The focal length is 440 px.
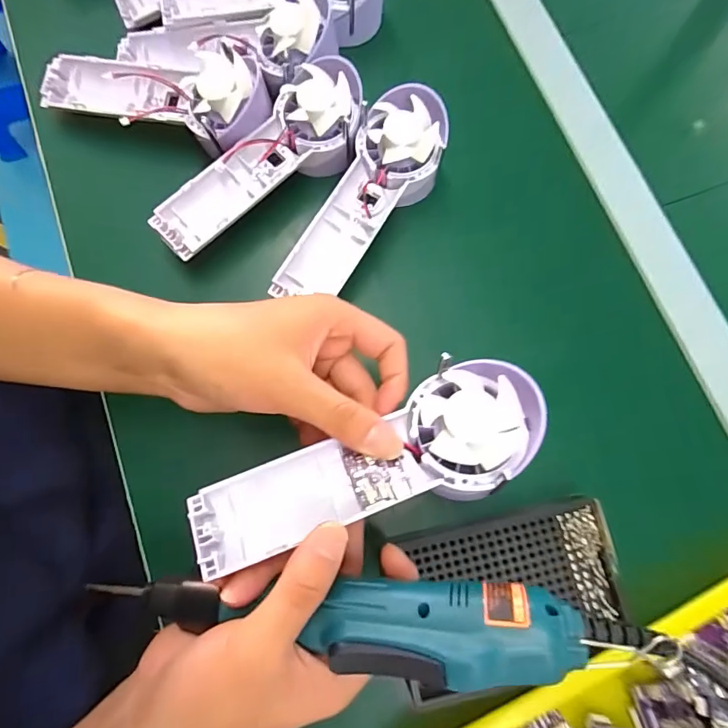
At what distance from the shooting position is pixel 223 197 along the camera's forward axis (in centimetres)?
33.0

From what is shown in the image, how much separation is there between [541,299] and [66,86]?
20.03 inches

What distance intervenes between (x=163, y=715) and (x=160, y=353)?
15.3 centimetres

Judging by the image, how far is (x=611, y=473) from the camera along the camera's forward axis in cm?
51.6

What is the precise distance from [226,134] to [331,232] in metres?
0.10

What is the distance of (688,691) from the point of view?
25.6 cm

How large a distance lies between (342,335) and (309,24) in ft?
0.78

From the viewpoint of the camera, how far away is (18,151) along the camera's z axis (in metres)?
1.16

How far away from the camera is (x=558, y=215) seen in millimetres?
491

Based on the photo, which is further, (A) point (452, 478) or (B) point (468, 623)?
(A) point (452, 478)

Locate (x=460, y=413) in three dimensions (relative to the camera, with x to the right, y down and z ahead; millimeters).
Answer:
(46, 24, 213)

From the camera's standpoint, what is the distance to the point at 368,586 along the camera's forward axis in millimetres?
205

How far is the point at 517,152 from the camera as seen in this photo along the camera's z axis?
477mm

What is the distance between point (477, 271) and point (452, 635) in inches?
18.17

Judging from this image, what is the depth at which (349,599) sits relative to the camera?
201 mm

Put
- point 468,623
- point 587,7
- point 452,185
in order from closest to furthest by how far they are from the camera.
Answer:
point 468,623, point 452,185, point 587,7

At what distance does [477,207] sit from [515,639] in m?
0.47

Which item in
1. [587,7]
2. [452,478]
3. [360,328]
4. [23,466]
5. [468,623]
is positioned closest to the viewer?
[468,623]

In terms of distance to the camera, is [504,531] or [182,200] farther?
[182,200]

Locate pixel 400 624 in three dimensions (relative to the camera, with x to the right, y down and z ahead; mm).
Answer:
(16, 112, 190)

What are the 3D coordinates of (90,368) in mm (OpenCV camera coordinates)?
(-141, 3, 228)

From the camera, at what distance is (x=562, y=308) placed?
0.53 metres

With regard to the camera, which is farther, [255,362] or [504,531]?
[504,531]
